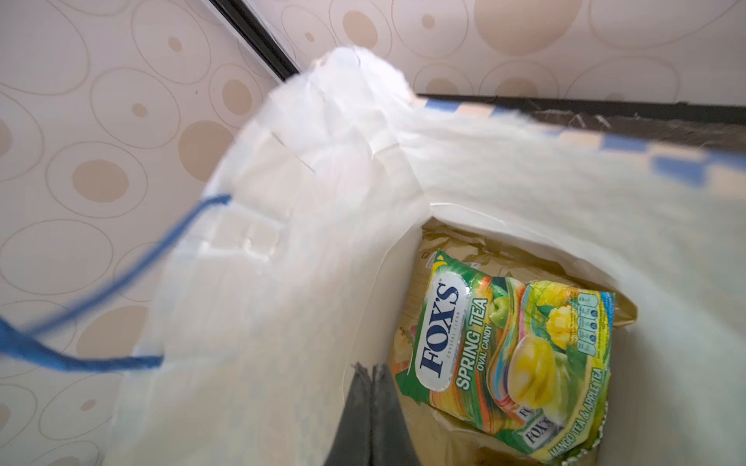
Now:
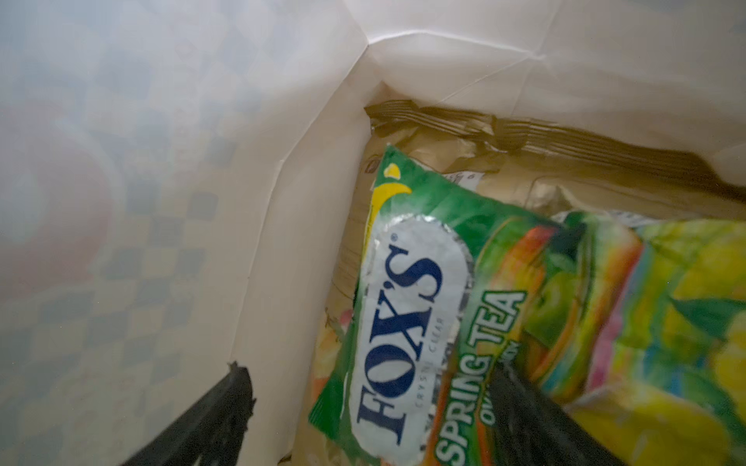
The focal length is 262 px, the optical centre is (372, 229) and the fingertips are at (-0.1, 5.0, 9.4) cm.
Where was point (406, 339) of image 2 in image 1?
[444, 323]
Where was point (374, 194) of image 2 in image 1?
[435, 268]
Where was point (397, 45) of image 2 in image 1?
[442, 207]
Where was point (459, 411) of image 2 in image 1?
[466, 363]
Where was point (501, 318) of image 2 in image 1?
[480, 311]
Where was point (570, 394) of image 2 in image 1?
[514, 345]
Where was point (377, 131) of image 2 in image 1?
[426, 236]
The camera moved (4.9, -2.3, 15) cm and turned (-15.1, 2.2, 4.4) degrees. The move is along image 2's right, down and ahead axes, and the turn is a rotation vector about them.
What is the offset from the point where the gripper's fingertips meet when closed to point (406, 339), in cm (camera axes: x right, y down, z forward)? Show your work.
In image 1: (444, 323)
Lens distortion: small
With the camera's turn undone = (444, 323) rotated by (15.1, -2.2, -4.4) degrees = (434, 245)
Parallax in y = 245 - 339 = -94 px
Pixels from centre = 245 - 229 = 16 px
Depth = (focal length × move down - pixels from centre × move ahead) / parallax = (262 × (-2.3) - 16 × 15) / (-94) = (-602.6 - 240) / (-94) = -842.6 / (-94) = 9.0 cm
Right of the camera ≈ 1.1 cm
Down from the camera ≈ 3.5 cm
Offset = (right, down, depth) - fingertips = (1.1, 3.5, 9.0) - (-0.1, 5.0, 9.4) = (1.2, -1.5, -0.4) cm
Between the fingers? maybe
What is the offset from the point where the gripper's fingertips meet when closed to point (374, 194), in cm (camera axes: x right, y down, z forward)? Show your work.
In image 1: (435, 268)
Lens distortion: small
With the camera's turn undone = (435, 268) rotated by (15.1, -2.2, -4.4) degrees = (424, 194)
Parallax in x = 424 - 374 = 50 px
Pixels from centre = 424 - 372 = 52 px
Depth = (focal length × move right - pixels from centre × move ahead) / parallax = (262 × 4.9 - 52 × 15) / 50 = (1283.8 - 780) / 50 = 503.8 / 50 = 10.1 cm
Right of the camera = (x - centre x) × depth / focal length = (374 - 372) × 10.1 / 262 = 0.1 cm
Down from the camera = (y - centre y) × depth / focal length = (194 - 229) × 10.1 / 262 = -1.3 cm
Offset = (right, down, depth) - fingertips = (0.1, -1.3, 10.1) - (-0.1, 5.0, 9.4) = (0.2, -6.3, 0.7) cm
Between the fingers? no
